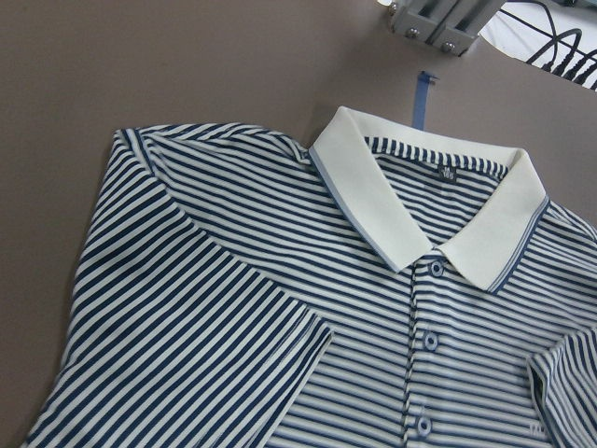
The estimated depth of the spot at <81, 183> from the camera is 24.9 centimetres.
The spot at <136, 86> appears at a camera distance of 27.7 centimetres.
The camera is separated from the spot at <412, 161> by 31.1 centimetres.
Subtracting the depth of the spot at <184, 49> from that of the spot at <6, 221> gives -6.5 centimetres.
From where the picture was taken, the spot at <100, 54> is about 27.7 centimetres away.
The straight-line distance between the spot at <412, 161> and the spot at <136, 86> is 19.3 centimetres.
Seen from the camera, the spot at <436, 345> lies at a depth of 27.0 centimetres.
